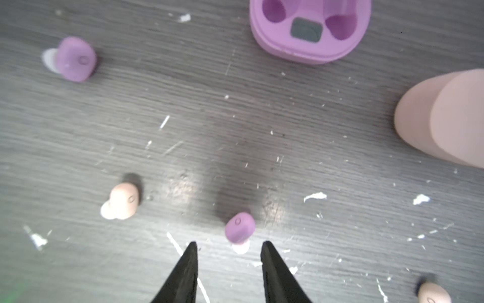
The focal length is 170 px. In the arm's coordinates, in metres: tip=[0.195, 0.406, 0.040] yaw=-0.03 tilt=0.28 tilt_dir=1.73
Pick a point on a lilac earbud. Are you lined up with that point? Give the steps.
Lilac earbud: at (71, 60)
Where the gripper would land: (231, 226)
Gap right in the picture ≈ -0.086 m
Gap up in the picture ≈ 0.096 m
Picture right, in the arm's axes = (cos(yaw), sin(yaw)) = (cos(-0.03), sin(-0.03)) = (1.000, -0.030)
Picture up, in the arm's axes = (-sin(yaw), cos(yaw)) = (0.030, 1.000)
Move = gap right * picture right + gap up * picture up = -0.086 * (1.000, -0.030) + 0.096 * (0.030, 1.000) = (-0.083, 0.099) m
Goal = tip + move = (0.195, 0.406) + (-0.083, 0.099) = (0.112, 0.505) m
Length of the move = sqrt((-0.083)^2 + 0.099^2) = 0.129 m
Lined up (within 0.02 m)? 0.129 >= 0.02, so no
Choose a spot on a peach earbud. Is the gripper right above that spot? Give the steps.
Peach earbud: at (120, 207)
Where the gripper would land: (231, 226)
Gap right in the picture ≈ -0.070 m
Gap up in the picture ≈ 0.016 m
Picture right, in the arm's axes = (cos(yaw), sin(yaw)) = (cos(-0.03), sin(-0.03)) = (1.000, -0.030)
Picture up, in the arm's axes = (-sin(yaw), cos(yaw)) = (0.030, 1.000)
Move = gap right * picture right + gap up * picture up = -0.070 * (1.000, -0.030) + 0.016 * (0.030, 1.000) = (-0.070, 0.018) m
Goal = tip + move = (0.195, 0.406) + (-0.070, 0.018) = (0.125, 0.424) m
Length of the move = sqrt((-0.070)^2 + 0.018^2) = 0.072 m
Lined up (within 0.02 m)? 0.072 >= 0.02, so no
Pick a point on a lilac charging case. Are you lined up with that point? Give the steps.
Lilac charging case: at (310, 32)
Where the gripper would land: (231, 226)
Gap right in the picture ≈ 0.039 m
Gap up in the picture ≈ 0.106 m
Picture right, in the arm's axes = (cos(yaw), sin(yaw)) = (cos(-0.03), sin(-0.03)) = (1.000, -0.030)
Picture up, in the arm's axes = (-sin(yaw), cos(yaw)) = (0.030, 1.000)
Move = gap right * picture right + gap up * picture up = 0.039 * (1.000, -0.030) + 0.106 * (0.030, 1.000) = (0.042, 0.105) m
Goal = tip + move = (0.195, 0.406) + (0.042, 0.105) = (0.237, 0.511) m
Length of the move = sqrt(0.042^2 + 0.105^2) = 0.113 m
Lined up (within 0.02 m)? 0.113 >= 0.02, so no
